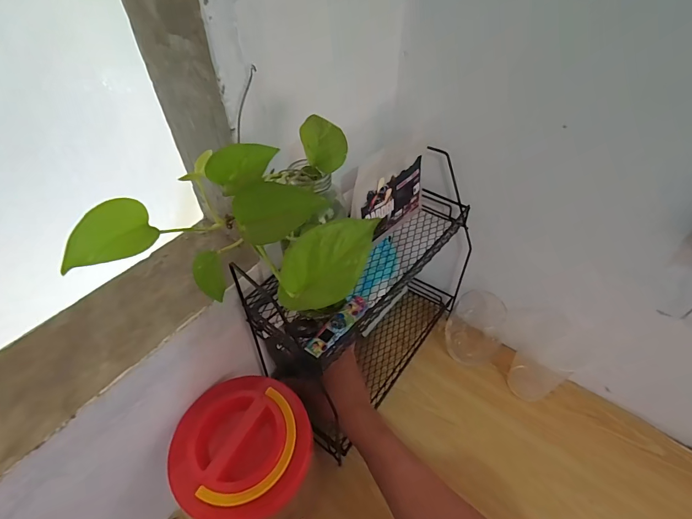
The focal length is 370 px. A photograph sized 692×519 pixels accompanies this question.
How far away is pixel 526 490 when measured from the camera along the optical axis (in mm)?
474

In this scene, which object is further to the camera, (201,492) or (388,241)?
(388,241)

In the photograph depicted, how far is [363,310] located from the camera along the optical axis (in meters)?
0.404

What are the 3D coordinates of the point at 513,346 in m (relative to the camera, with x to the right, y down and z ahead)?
(0.271, 0.141, 0.591)

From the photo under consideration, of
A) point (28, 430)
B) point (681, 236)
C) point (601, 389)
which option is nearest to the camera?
point (28, 430)

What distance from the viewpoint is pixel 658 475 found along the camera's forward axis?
1.579ft

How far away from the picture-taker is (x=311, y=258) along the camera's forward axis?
218mm

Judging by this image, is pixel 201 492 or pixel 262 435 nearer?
pixel 201 492

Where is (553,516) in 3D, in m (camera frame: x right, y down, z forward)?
(0.257, 0.318, 0.453)

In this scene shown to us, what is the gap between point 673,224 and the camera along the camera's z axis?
0.363m

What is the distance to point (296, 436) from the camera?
38.1 centimetres

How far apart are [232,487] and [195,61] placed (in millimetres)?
370

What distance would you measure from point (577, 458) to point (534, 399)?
8.5 centimetres

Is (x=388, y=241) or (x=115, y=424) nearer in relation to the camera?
(x=115, y=424)

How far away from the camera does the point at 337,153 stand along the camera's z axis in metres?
0.296

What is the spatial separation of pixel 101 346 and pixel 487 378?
526 millimetres

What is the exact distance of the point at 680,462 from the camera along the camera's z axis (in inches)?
19.21

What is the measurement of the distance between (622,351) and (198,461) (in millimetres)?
538

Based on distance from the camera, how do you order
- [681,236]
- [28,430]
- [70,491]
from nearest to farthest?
[28,430], [70,491], [681,236]

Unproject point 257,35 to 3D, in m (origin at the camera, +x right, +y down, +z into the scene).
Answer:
(-0.068, -0.171, 0.280)

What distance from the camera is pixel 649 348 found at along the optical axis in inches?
18.44

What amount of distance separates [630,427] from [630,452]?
0.034m

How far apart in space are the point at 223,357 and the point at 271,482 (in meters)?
0.146
